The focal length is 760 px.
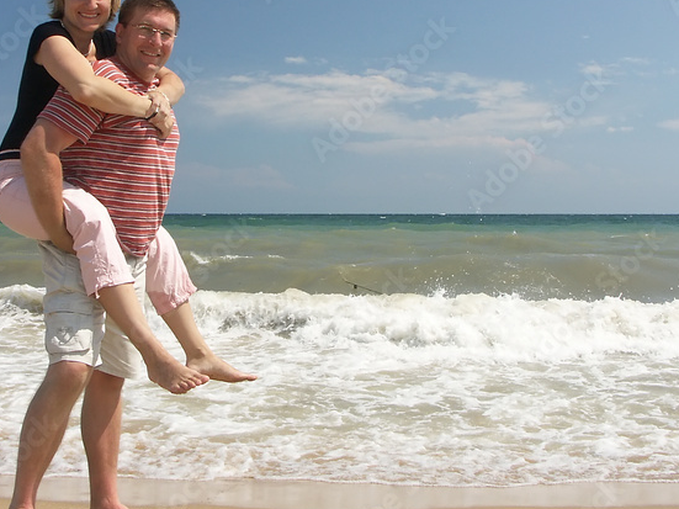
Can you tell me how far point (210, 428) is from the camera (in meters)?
4.56

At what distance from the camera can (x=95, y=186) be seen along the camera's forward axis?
8.43 ft

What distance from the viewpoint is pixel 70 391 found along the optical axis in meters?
2.65

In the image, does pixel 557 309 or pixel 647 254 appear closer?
pixel 557 309

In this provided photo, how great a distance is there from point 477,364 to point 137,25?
4811 millimetres

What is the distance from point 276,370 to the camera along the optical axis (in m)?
6.27

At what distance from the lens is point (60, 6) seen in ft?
8.55

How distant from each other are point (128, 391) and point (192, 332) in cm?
271

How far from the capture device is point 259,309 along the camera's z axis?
9323 mm

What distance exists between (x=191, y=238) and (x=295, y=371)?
45.3 feet

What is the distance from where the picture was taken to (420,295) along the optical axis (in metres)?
11.2

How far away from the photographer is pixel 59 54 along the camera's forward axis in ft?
7.57

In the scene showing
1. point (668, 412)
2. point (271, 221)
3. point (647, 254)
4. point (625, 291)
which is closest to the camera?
point (668, 412)

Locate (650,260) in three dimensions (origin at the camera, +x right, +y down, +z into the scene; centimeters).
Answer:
(566, 6, 1493)

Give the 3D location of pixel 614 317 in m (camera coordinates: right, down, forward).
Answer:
(3.02, 0.67, 9.03)

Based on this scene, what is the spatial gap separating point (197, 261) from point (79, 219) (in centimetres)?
1169

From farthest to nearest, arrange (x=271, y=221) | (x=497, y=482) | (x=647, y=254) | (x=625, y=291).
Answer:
(x=271, y=221) → (x=647, y=254) → (x=625, y=291) → (x=497, y=482)

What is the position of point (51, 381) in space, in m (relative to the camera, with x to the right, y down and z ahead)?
(-1.02, 0.45, 2.64)

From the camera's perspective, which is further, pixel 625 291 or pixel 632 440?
pixel 625 291

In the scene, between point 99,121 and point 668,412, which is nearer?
point 99,121

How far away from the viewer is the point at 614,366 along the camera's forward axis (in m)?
6.77

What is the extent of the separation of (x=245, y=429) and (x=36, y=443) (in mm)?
1989

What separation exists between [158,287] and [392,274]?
34.4ft
